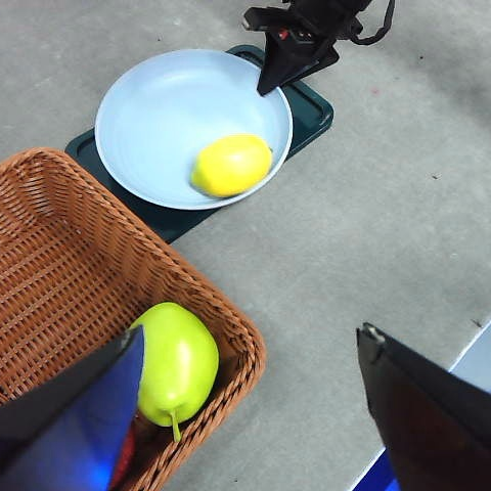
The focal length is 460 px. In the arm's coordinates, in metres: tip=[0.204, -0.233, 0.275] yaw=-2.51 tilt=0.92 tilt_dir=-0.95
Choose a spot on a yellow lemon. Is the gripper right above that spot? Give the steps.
Yellow lemon: at (232, 165)
Spot straight below the gripper: (249, 465)
Gap right in the picture ≈ -0.015 m
Gap up in the picture ≈ 0.243 m
Picture right, in the arm's axes = (cos(yaw), sin(yaw)) = (cos(-2.51), sin(-2.51)) = (-0.807, -0.590)
Picture up, in the arm's axes = (-sin(yaw), cos(yaw)) = (0.590, -0.807)
Move = gap right × picture right + gap up × picture up = -0.015 × (-0.807, -0.590) + 0.243 × (0.590, -0.807) = (0.155, -0.187) m
Goal = tip + move = (0.204, -0.233) + (0.155, -0.187) = (0.359, -0.420) m
Length of the move = √(0.155² + (-0.187)²) = 0.243 m
Lined up (within 0.02 m)? 0.243 ≥ 0.02, so no
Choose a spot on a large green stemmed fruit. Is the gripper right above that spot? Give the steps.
Large green stemmed fruit: at (175, 358)
Spot straight below the gripper: (249, 465)
Gap right in the picture ≈ -0.051 m
Gap up in the picture ≈ 0.056 m
Picture right, in the arm's axes = (cos(yaw), sin(yaw)) = (cos(-2.51), sin(-2.51)) = (-0.807, -0.590)
Picture up, in the arm's axes = (-sin(yaw), cos(yaw)) = (0.590, -0.807)
Move = gap right × picture right + gap up × picture up = -0.051 × (-0.807, -0.590) + 0.056 × (0.590, -0.807) = (0.074, -0.015) m
Goal = tip + move = (0.204, -0.233) + (0.074, -0.015) = (0.278, -0.248) m
Length of the move = √(0.074² + (-0.015)²) = 0.076 m
Lined up (within 0.02 m)? 0.076 ≥ 0.02, so no
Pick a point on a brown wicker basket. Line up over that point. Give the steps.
Brown wicker basket: at (11, 277)
Spot straight below the gripper: (249, 465)
Gap right in the picture ≈ -0.212 m
Gap up in the picture ≈ 0.152 m
Picture right, in the arm's axes = (cos(yaw), sin(yaw)) = (cos(-2.51), sin(-2.51)) = (-0.807, -0.590)
Picture up, in the arm's axes = (-sin(yaw), cos(yaw)) = (0.590, -0.807)
Move = gap right × picture right + gap up × picture up = -0.212 × (-0.807, -0.590) + 0.152 × (0.590, -0.807) = (0.261, 0.002) m
Goal = tip + move = (0.204, -0.233) + (0.261, 0.002) = (0.465, -0.231) m
Length of the move = √(0.261² + 0.002²) = 0.261 m
Already lined up (within 0.02 m)? 0.261 ≥ 0.02, so no
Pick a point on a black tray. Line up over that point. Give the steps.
Black tray: at (312, 114)
Spot straight below the gripper: (249, 465)
Gap right in the picture ≈ 0.072 m
Gap up in the picture ≈ 0.364 m
Picture right, in the arm's axes = (cos(yaw), sin(yaw)) = (cos(-2.51), sin(-2.51)) = (-0.807, -0.590)
Picture up, in the arm's axes = (-sin(yaw), cos(yaw)) = (0.590, -0.807)
Move = gap right × picture right + gap up × picture up = 0.072 × (-0.807, -0.590) + 0.364 × (0.590, -0.807) = (0.157, -0.336) m
Goal = tip + move = (0.204, -0.233) + (0.157, -0.336) = (0.361, -0.569) m
Length of the move = √(0.157² + (-0.336)²) = 0.371 m
Already lined up (within 0.02 m)? 0.371 ≥ 0.02, so no
